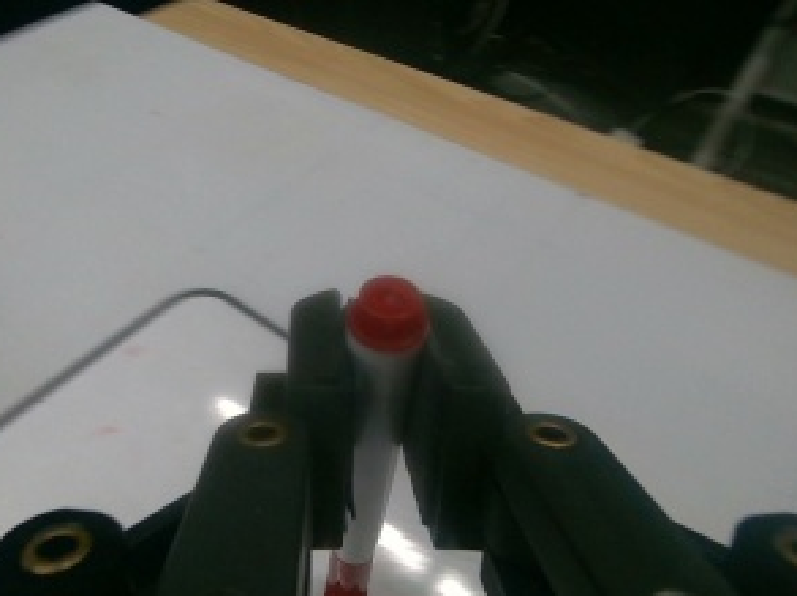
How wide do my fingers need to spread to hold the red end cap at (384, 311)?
Approximately 1.1 centimeters.
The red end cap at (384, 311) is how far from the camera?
8.4 centimeters, roughly.
